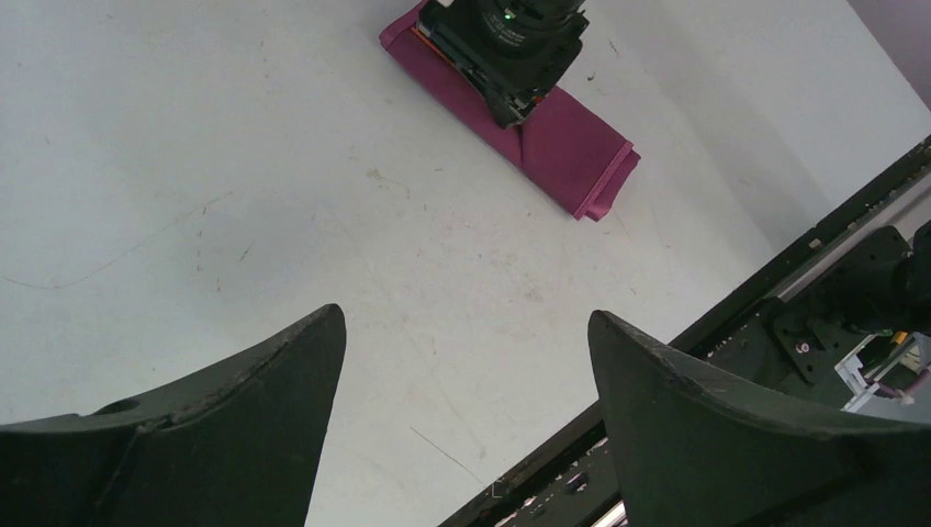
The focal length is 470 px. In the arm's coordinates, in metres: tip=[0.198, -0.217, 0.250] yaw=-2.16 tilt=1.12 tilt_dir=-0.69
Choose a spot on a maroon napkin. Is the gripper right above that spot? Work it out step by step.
Maroon napkin: at (576, 158)
Spot straight below the gripper: (407, 354)
Gap right in the image ≈ 0.144 m
Gap up in the image ≈ 0.171 m
Image right, in the arm's axes = (cos(yaw), sin(yaw)) = (cos(-2.16), sin(-2.16)) = (-0.556, -0.831)
Image up, in the arm's axes = (-sin(yaw), cos(yaw)) = (0.831, -0.556)
Move = gap right × image right + gap up × image up = 0.144 × (-0.556, -0.831) + 0.171 × (0.831, -0.556) = (0.062, -0.215) m
Goal = tip + move = (0.198, -0.217) + (0.062, -0.215) = (0.260, -0.432) m
Distance to move = √(0.062² + (-0.215)²) = 0.224 m
Lined up (within 0.02 m)? 0.224 ≥ 0.02, so no
